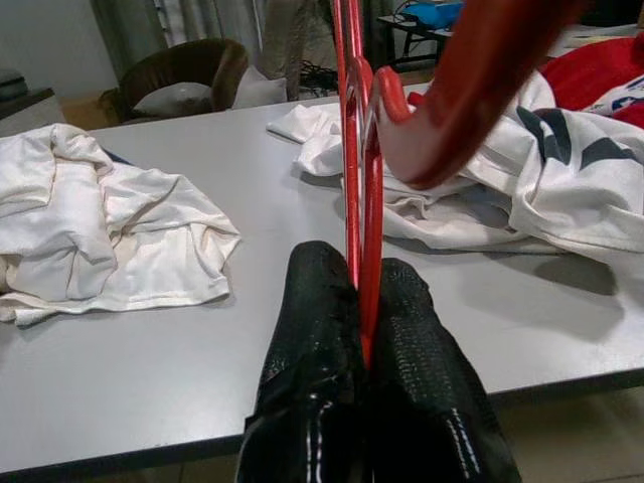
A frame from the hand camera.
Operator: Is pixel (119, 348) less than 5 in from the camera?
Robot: No
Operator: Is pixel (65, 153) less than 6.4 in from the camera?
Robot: No
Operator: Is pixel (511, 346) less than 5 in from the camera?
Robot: No
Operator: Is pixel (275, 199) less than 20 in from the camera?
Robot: Yes
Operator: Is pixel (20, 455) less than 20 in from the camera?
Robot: Yes
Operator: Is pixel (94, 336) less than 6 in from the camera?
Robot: No
